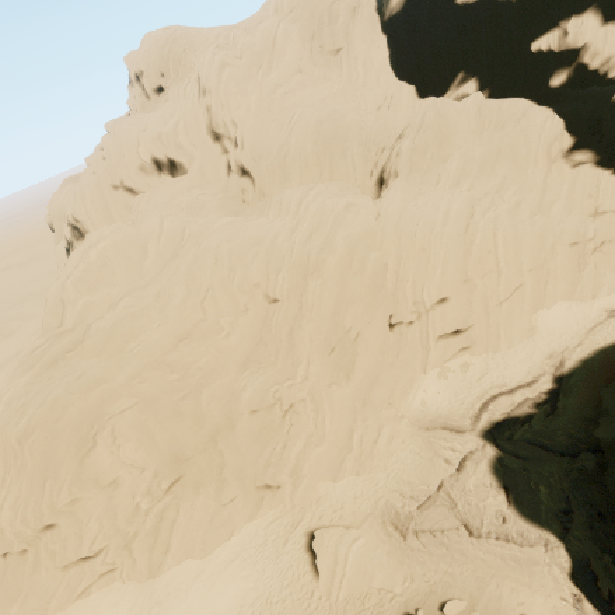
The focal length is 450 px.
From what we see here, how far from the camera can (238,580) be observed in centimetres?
2297

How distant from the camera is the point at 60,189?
74737 mm

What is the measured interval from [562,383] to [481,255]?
31.8ft

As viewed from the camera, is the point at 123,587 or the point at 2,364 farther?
the point at 2,364

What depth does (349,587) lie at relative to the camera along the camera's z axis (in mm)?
20726

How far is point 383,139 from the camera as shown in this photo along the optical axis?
146 ft

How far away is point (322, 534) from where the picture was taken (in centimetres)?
2254

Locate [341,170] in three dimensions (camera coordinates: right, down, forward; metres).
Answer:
(2.81, -11.32, 38.14)

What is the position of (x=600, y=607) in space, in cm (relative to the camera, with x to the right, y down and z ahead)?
(1180, 1210, 1711)

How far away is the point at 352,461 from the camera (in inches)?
1056

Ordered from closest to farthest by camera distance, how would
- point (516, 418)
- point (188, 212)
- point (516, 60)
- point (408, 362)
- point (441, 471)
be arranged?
point (441, 471) < point (516, 418) < point (408, 362) < point (188, 212) < point (516, 60)

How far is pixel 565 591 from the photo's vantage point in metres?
18.0

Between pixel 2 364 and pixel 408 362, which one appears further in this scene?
pixel 2 364

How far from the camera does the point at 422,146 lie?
3639cm

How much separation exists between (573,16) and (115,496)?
46.3 metres

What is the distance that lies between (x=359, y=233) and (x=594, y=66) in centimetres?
2221

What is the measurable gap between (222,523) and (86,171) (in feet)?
126

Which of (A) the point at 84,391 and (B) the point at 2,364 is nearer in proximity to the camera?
(A) the point at 84,391

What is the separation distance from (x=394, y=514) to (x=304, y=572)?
5582 millimetres

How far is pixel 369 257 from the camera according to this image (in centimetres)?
3000

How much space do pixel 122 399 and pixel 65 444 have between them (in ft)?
11.1

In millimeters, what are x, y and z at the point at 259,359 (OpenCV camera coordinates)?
(-3067, 3402, 28770)

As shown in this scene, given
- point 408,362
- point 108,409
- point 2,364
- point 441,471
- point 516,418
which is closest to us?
point 108,409
